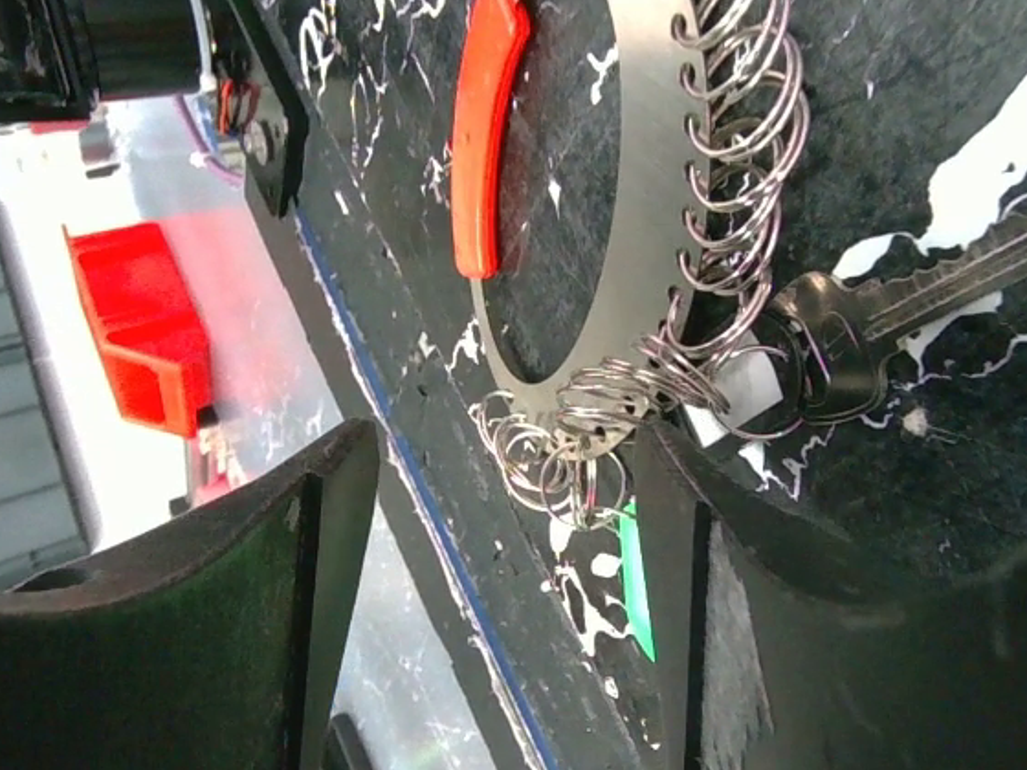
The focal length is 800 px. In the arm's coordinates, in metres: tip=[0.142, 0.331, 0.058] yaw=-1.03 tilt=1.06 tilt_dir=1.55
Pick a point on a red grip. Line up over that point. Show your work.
Red grip: at (499, 22)
Spot straight below the gripper: (641, 389)
Offset right in the picture ≈ -0.053 m
Offset up in the picture ≈ 0.071 m
Picture right, in the arm's axes = (cos(yaw), sin(yaw)) = (cos(-1.03), sin(-1.03)) = (0.515, -0.857)
Picture up, in the arm's axes = (-sin(yaw), cos(yaw)) = (0.857, 0.515)
Move = offset right × picture right + offset up × picture up = -0.053 × (0.515, -0.857) + 0.071 × (0.857, 0.515) = (0.034, 0.082) m
Goal = tip + move = (0.142, 0.331) + (0.034, 0.082) = (0.176, 0.413) m
Length of the move = √(0.034² + 0.082²) = 0.089 m
Lined up before moving (within 0.02 m)? 0.089 ≥ 0.02, so no
